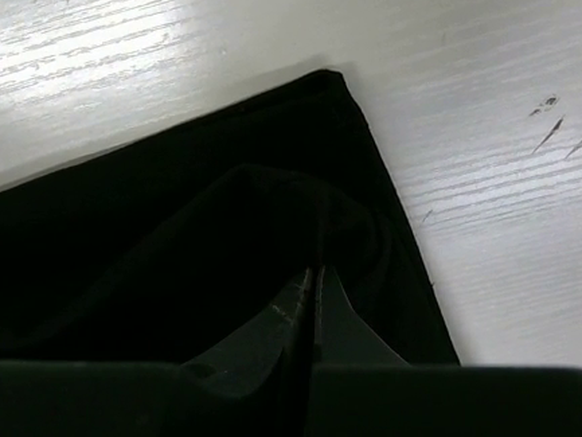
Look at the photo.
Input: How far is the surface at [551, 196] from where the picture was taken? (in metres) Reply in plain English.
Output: Measured from the camera, the surface at [551, 196] is 0.203 metres away.
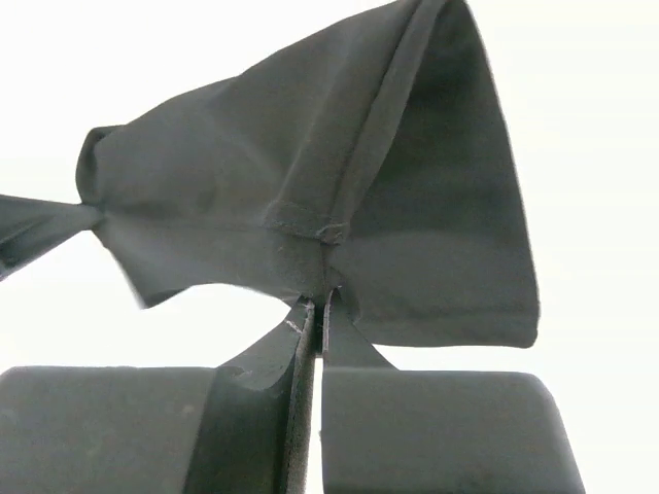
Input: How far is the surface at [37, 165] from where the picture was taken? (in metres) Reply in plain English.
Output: Measured from the camera, the surface at [37, 165] is 0.432 metres away.
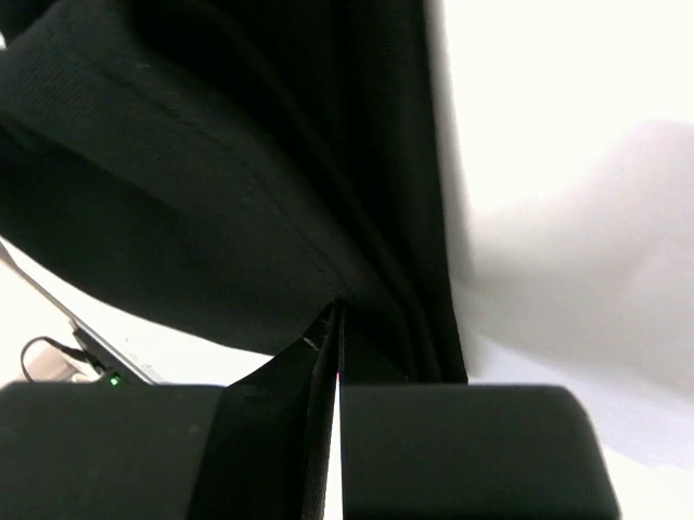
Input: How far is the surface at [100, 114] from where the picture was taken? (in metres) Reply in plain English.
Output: Measured from the camera, the surface at [100, 114] is 0.128 metres away.
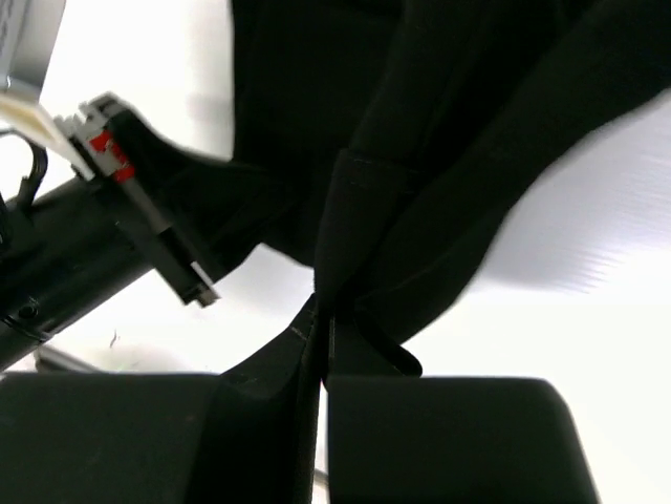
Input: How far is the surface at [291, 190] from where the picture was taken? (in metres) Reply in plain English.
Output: Measured from the camera, the surface at [291, 190] is 0.256 metres away.
